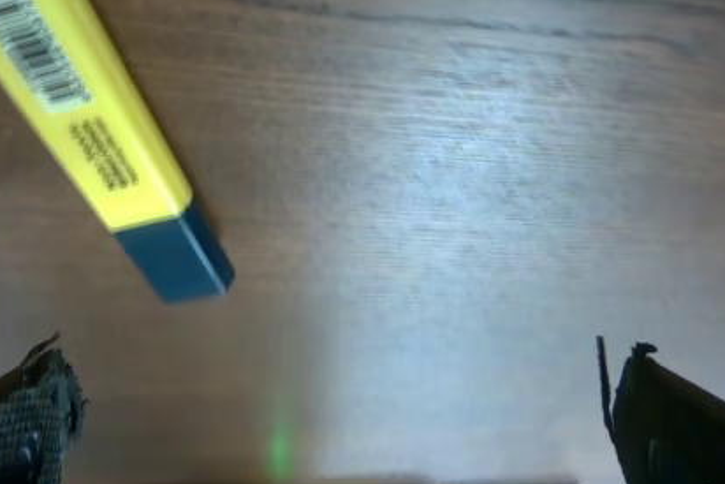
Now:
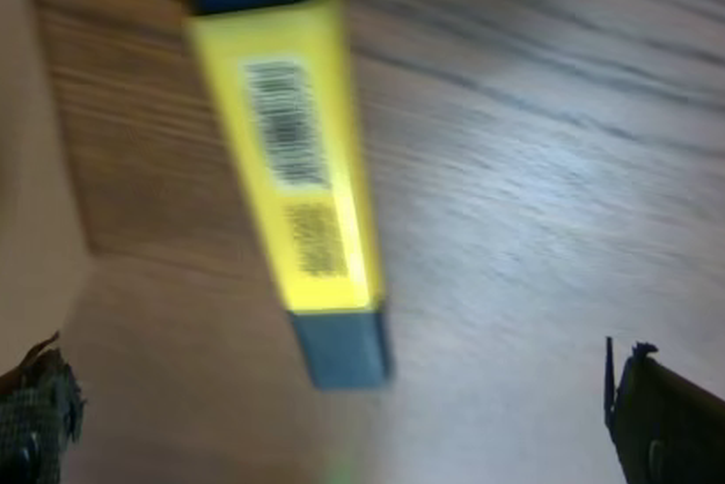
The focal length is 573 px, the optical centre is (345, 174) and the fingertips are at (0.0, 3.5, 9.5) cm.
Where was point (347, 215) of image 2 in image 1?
[119, 122]
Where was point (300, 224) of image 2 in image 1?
[84, 142]
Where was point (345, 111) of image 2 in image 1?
[82, 23]
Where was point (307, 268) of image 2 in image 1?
[106, 184]
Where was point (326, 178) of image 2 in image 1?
[83, 89]
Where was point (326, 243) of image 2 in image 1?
[110, 155]
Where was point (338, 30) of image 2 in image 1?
out of view
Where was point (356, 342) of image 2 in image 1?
[185, 251]
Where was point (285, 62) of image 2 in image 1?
out of view
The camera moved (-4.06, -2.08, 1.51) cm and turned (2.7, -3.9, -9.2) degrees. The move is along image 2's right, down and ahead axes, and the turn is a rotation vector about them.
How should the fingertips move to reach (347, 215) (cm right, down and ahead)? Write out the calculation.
Same point in image 1: (119, 122)
Lens distortion: small
Without the rotation = (119, 122) rotated by (-2.7, 3.9, 9.2) degrees = (172, 119)
Disparity in x = 172 − 347 = -175 px
Pixels from centre = 172 − 345 = -173 px
Depth = (focal length × move right − pixels from centre × move ahead) ÷ disparity = (573 × (-4.06) − (-173) × 1.51) ÷ (-175) = (-2326.38 − (-261.23)) ÷ (-175) = -2065.15 ÷ (-175) = 11.8 cm
Right of the camera = (x − centre x) × depth ÷ focal length = (347 − 345) × 11.8 ÷ 573 = 0.0 cm
Down from the camera = (y − centre y) × depth ÷ focal length = (215 − 174) × 11.8 ÷ 573 = 0.8 cm
Offset = (right, down, depth) − fingertips = (0.0, 0.8, 11.8) − (0.0, 3.5, 9.5) = (0.0, -2.7, 2.3) cm
Between the fingers? no
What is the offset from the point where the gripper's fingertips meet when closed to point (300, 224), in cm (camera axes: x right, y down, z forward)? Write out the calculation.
Same point in image 1: (84, 142)
Lens distortion: small
Without the rotation = (84, 142) rotated by (-2.7, 3.9, 9.2) degrees = (136, 132)
Disparity in x = 136 − 300 = -164 px
Pixels from centre = 136 − 345 = -209 px
Depth = (focal length × move right − pixels from centre × move ahead) ÷ disparity = (573 × (-4.06) − (-209) × 1.51) ÷ (-164) = (-2326.38 − (-315.59)) ÷ (-164) = -2010.79 ÷ (-164) = 12.3 cm
Right of the camera = (x − centre x) × depth ÷ focal length = (300 − 345) × 12.3 ÷ 573 = -1.0 cm
Down from the camera = (y − centre y) × depth ÷ focal length = (224 − 174) × 12.3 ÷ 573 = 1.1 cm
Offset = (right, down, depth) − fingertips = (-1.0, 1.1, 12.3) − (0.0, 3.5, 9.5) = (-1.0, -2.4, 2.8) cm
Between the fingers? no
